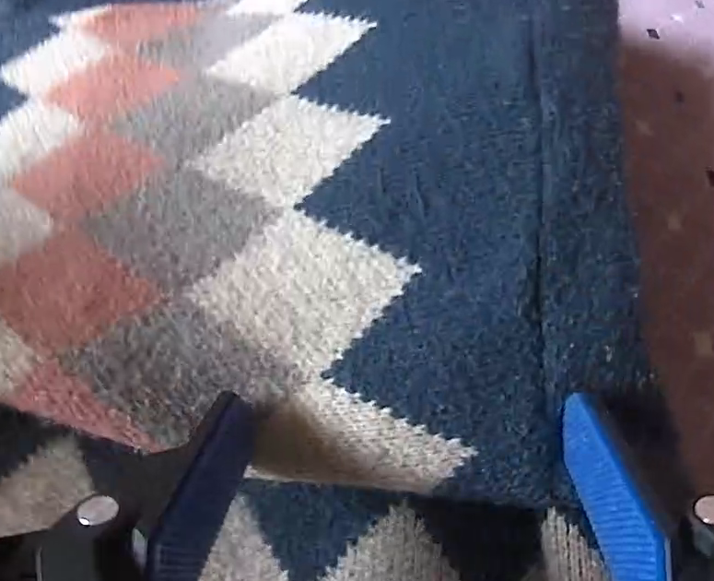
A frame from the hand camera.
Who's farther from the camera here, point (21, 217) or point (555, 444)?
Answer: Point (21, 217)
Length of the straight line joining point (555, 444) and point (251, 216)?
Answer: About 0.085 m
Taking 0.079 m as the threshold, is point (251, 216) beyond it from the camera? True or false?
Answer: True
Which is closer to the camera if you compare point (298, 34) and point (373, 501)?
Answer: Point (373, 501)
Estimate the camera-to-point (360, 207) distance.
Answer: About 0.129 m
